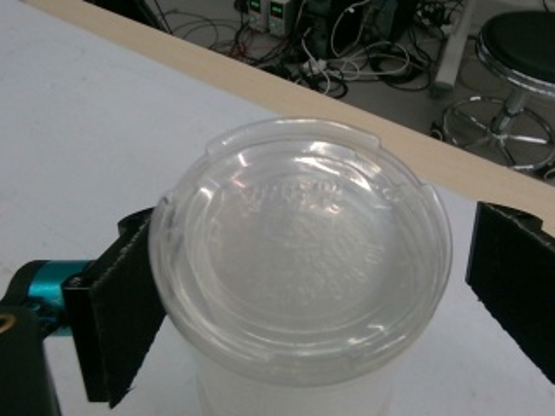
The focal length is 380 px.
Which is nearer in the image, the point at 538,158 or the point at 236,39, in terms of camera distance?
the point at 538,158

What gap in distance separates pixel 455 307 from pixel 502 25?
35.43 inches

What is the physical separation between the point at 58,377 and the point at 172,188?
15.0cm

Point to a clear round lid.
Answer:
[302, 252]

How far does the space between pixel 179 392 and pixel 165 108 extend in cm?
26.0

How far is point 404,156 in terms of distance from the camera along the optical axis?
13.64 inches

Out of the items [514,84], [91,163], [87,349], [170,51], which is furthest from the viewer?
[514,84]

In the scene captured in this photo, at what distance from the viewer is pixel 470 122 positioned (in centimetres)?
118.8

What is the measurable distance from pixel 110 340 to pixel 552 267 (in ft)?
0.280

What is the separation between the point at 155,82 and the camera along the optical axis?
395 millimetres

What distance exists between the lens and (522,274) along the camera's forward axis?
0.081 m

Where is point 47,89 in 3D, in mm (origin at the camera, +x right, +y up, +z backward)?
(-238, 123, -390)

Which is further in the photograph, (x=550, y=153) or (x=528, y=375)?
(x=550, y=153)

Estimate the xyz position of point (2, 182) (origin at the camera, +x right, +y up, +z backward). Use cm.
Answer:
(-22.7, 2.1, -31.2)

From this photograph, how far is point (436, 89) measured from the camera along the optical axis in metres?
1.423

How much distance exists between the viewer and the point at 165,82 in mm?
395

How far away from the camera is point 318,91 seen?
1470mm

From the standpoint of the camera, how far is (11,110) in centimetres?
37.0
